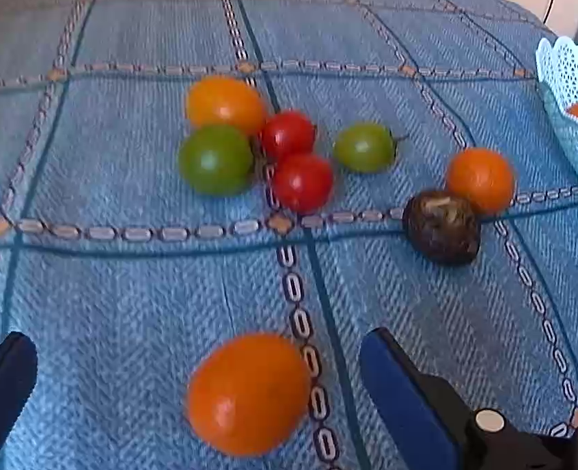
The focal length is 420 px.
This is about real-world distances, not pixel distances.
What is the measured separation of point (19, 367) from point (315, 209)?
141 mm

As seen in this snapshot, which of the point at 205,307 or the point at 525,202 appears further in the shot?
the point at 525,202

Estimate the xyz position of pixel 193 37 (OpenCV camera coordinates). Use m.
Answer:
(-0.065, -0.144, 0.277)

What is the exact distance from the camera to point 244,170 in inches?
7.20

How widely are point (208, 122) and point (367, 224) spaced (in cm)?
8.9

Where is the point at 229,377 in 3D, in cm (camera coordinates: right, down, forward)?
(-1.6, 4.2, 11.8)

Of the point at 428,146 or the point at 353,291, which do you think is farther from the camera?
the point at 428,146

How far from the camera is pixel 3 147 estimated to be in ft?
0.605

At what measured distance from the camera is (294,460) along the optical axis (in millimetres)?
132

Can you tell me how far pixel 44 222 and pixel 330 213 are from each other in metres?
0.132

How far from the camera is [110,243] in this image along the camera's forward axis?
0.167m

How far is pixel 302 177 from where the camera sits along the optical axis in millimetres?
185

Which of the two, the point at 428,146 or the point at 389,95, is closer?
the point at 428,146

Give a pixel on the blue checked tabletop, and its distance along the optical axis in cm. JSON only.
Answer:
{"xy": [134, 284], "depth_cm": 15.9}

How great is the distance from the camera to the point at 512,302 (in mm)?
187

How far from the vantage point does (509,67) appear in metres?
0.330

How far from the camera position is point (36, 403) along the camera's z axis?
4.66 inches

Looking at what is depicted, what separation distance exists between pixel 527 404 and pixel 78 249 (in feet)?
0.689
